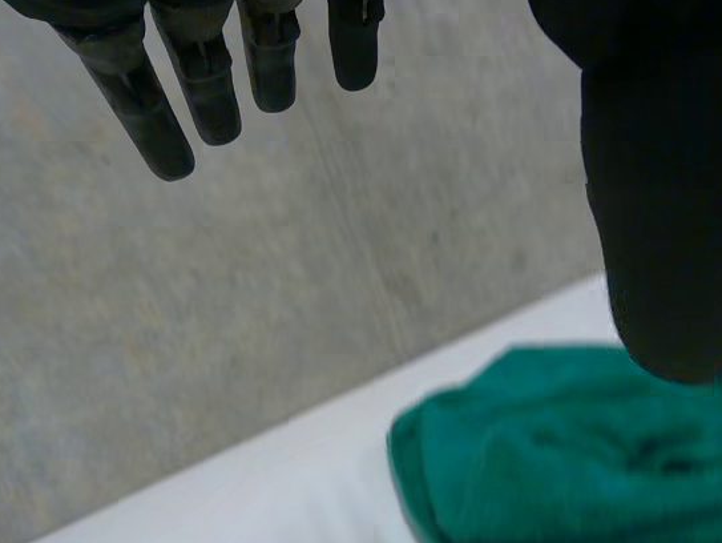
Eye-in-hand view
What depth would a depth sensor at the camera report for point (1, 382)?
The range from the camera to point (1, 382) is 58.7 centimetres.
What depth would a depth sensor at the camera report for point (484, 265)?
The range from the camera to point (484, 265) is 73.8 centimetres.
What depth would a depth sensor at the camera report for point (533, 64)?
The range from the camera to point (533, 64) is 73.1 centimetres.
